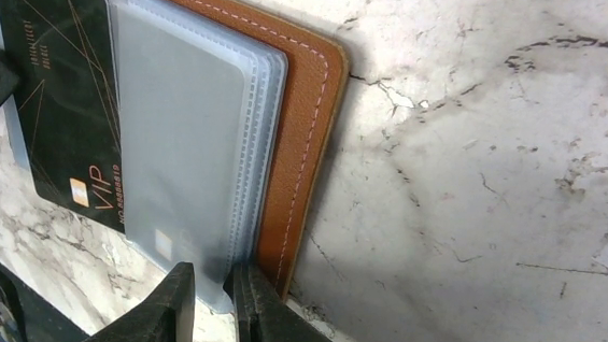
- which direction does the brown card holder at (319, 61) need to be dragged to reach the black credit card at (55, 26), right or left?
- left
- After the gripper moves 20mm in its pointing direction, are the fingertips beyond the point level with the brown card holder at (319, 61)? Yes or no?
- yes
